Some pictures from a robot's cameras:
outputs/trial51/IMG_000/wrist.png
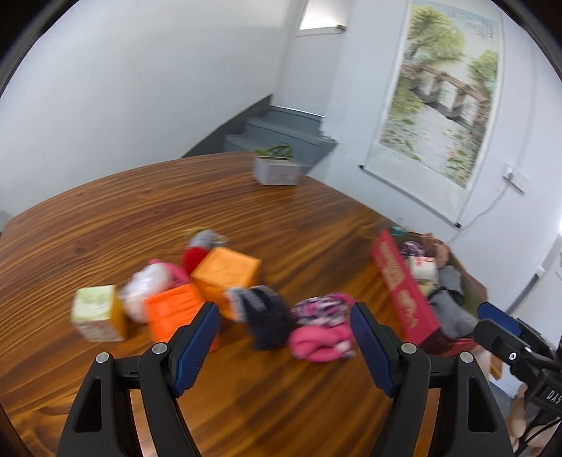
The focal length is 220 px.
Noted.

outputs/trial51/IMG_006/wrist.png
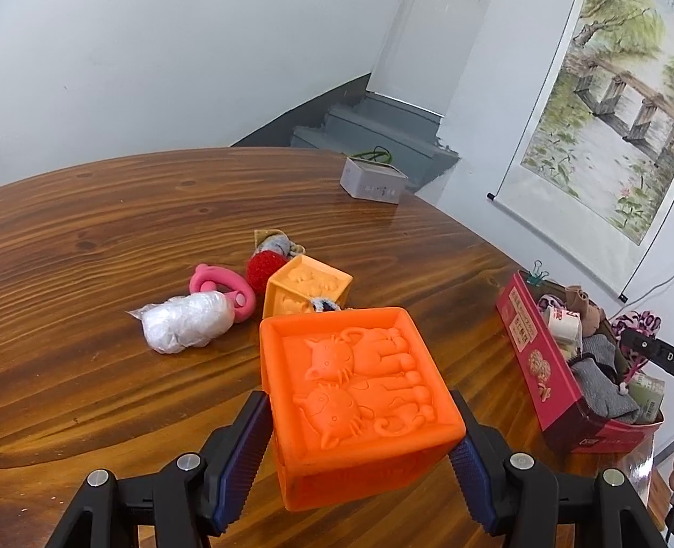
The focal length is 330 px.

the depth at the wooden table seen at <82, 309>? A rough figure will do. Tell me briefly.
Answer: Depth: 24 cm.
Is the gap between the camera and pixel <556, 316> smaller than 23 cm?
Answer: no
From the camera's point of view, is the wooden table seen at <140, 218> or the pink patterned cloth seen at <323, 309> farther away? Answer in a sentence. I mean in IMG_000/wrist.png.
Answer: It's the wooden table.
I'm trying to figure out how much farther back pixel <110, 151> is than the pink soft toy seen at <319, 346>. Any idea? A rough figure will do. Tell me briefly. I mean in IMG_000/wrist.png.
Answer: Something like 93 cm.
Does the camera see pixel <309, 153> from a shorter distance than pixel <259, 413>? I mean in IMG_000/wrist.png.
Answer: no
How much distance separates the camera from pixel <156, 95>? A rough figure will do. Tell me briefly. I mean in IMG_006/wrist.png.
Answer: Looks like 135 cm.
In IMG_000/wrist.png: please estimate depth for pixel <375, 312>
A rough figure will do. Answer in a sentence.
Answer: It's roughly 28 cm from the lens.
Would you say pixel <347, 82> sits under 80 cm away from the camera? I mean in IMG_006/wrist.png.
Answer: no
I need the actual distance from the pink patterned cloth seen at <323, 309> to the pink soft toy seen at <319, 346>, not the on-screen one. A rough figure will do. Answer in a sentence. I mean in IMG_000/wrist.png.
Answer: I'd say 4 cm.
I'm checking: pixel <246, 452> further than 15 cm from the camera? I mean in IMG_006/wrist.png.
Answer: no
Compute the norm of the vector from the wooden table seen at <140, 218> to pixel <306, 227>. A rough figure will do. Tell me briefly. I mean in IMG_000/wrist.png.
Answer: Approximately 33 cm.
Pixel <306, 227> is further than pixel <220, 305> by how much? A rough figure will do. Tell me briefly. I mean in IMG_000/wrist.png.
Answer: Just about 20 cm.
